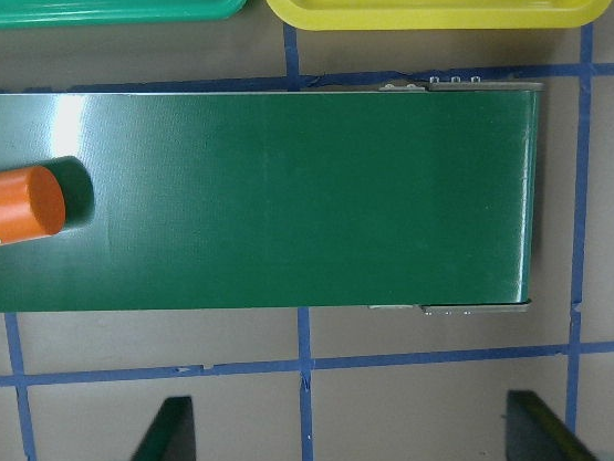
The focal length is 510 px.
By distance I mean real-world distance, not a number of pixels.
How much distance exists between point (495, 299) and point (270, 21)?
0.27m

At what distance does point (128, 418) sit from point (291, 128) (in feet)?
0.98

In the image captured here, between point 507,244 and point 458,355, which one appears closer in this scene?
point 507,244

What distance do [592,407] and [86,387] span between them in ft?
1.48

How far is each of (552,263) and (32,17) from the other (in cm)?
45.4

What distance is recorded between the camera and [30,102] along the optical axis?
340 mm

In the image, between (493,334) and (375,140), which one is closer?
(375,140)

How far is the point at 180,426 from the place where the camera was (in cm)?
13.2

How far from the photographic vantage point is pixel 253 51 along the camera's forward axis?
0.40 metres

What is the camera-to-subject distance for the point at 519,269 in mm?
366

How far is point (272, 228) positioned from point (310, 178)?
4.3 cm

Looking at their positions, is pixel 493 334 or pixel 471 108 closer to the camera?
pixel 471 108

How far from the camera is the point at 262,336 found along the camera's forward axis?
0.45 metres

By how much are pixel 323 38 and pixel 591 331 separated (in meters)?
0.34

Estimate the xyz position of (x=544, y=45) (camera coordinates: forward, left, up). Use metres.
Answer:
(0.407, -0.190, 0.148)

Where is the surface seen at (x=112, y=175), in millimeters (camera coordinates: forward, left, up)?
(350, 133, 38)

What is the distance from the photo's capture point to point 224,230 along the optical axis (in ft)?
1.17

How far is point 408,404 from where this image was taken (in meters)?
0.46

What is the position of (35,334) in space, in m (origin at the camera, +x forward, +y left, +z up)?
(0.440, 0.231, -0.088)

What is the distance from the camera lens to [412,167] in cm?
35.3

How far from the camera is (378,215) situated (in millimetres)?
358
